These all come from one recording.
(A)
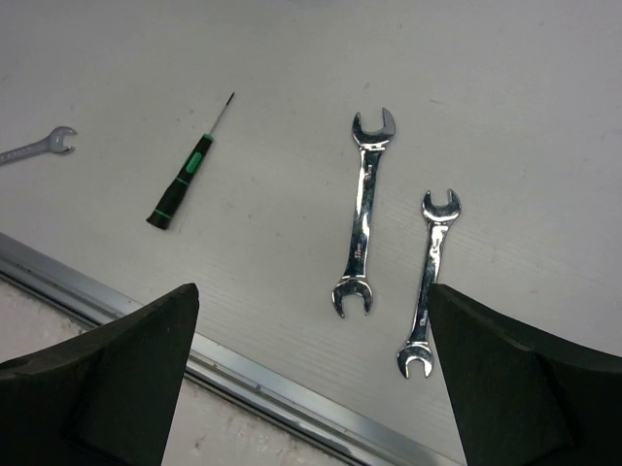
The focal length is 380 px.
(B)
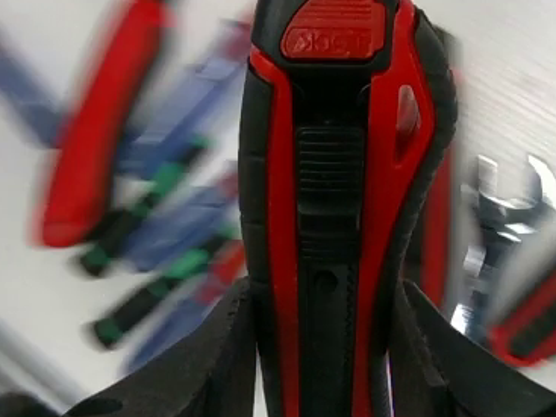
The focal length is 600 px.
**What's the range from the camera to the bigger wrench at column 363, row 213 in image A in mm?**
Approximately 330 mm.

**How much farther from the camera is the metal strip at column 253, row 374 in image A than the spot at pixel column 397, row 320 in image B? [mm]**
215 mm.

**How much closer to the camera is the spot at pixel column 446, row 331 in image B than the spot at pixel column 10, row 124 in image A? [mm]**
298 mm.

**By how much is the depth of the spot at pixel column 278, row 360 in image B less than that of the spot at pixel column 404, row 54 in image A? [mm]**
214 mm.

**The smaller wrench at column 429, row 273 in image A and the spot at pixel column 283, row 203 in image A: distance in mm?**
Approximately 138 mm.

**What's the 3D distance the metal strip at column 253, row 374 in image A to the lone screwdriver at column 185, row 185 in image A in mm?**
Approximately 181 mm.

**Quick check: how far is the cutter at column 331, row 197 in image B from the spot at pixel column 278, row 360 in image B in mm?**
Approximately 41 mm.

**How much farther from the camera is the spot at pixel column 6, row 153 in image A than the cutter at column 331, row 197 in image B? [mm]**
281 mm.

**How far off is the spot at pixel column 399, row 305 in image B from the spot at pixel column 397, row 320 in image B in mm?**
Approximately 8 mm.

